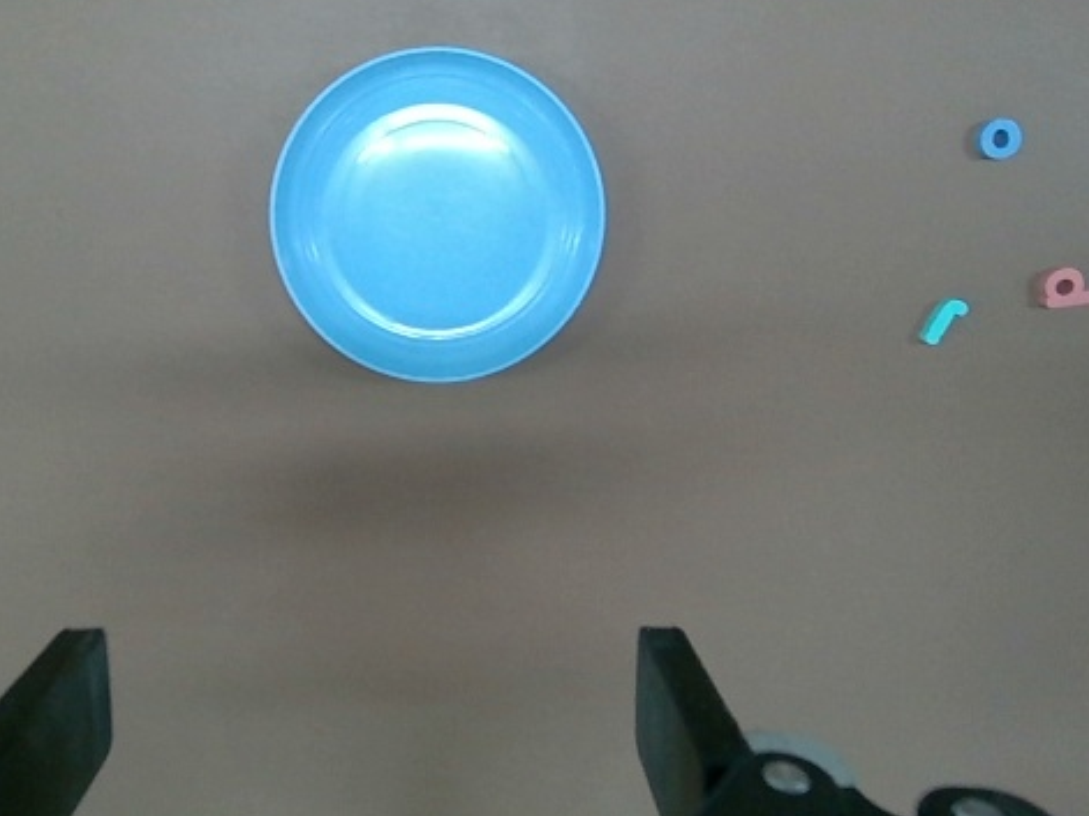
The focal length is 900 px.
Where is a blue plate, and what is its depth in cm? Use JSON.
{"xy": [438, 195], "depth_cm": 54.5}
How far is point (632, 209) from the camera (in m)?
0.55
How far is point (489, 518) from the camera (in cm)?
58.1
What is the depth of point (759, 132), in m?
0.55
